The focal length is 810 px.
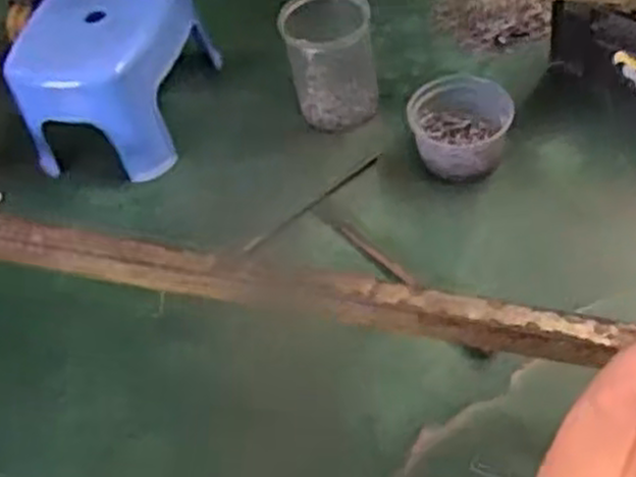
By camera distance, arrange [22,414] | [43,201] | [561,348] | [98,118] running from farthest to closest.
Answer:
[43,201], [98,118], [22,414], [561,348]

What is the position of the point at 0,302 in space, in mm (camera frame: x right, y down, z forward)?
(-321, 66, 870)

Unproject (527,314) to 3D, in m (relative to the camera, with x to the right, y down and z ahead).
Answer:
(0.161, 0.058, 0.607)

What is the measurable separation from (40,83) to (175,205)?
19.9cm

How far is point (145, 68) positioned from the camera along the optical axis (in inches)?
38.32

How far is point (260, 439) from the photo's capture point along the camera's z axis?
76.2 cm

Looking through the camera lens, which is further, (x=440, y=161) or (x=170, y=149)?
(x=170, y=149)

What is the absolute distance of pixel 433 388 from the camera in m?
0.749

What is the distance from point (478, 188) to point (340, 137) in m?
0.180

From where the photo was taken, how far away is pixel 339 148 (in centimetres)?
98.8

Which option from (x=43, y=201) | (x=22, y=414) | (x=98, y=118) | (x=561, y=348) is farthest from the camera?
(x=43, y=201)

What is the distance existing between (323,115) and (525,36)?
0.977 feet

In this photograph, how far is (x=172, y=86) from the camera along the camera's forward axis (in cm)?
116.2

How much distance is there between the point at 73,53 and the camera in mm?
967

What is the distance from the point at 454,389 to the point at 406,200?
0.278 meters

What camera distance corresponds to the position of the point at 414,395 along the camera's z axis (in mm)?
749

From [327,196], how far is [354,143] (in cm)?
9.2

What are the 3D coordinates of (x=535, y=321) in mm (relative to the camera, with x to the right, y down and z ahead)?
(165, 63, 599)

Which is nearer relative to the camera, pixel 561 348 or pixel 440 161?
pixel 561 348

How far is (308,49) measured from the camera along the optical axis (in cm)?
92.2

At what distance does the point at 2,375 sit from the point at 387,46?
0.643 meters

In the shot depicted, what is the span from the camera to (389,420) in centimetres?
74.2

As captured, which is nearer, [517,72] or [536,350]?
[536,350]
